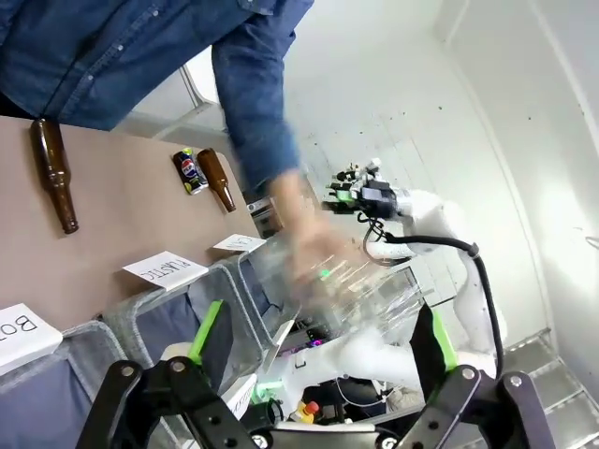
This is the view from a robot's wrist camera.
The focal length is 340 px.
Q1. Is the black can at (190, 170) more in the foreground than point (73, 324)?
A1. no

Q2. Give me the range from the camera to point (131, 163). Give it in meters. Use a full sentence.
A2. Relative to the camera, point (131, 163) sits at a depth of 0.658 m.

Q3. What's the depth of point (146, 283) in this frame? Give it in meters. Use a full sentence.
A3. In camera coordinates, point (146, 283) has a depth of 0.569 m.

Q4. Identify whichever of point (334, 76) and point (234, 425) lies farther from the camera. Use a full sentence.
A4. Between point (234, 425) and point (334, 76), the one that lies farther from the camera is point (334, 76).

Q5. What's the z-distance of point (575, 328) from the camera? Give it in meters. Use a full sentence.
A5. Along the camera's viewing axis, point (575, 328) is 2.422 m out.

